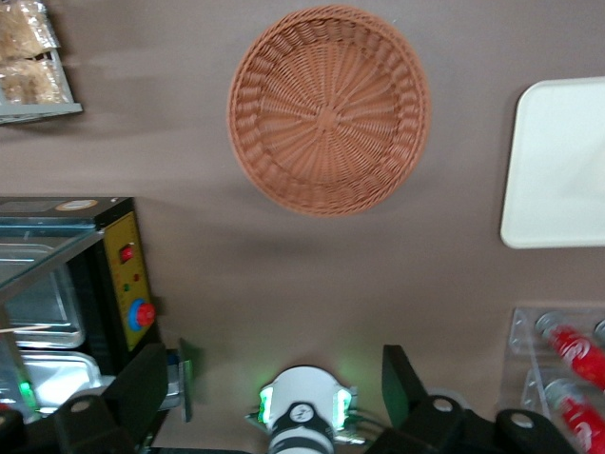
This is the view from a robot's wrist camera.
foreground pick, the spot at (230, 297) vs the spot at (393, 161)	the spot at (393, 161)
empty basket (x, y)	(328, 109)
distance camera to the spot at (485, 306)	68 cm
